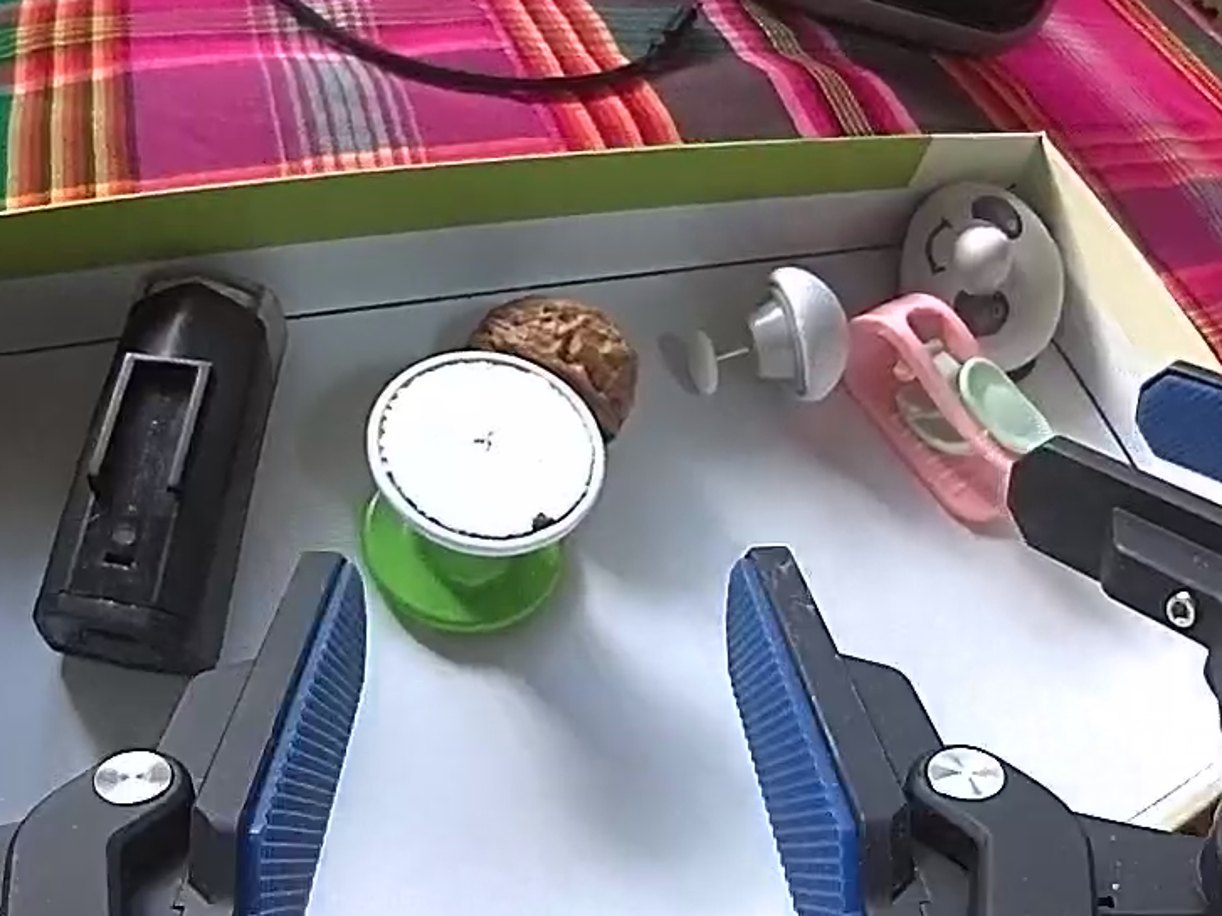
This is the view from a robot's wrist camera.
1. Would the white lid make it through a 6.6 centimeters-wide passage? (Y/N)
Y.
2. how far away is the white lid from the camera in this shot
14.6 centimeters.
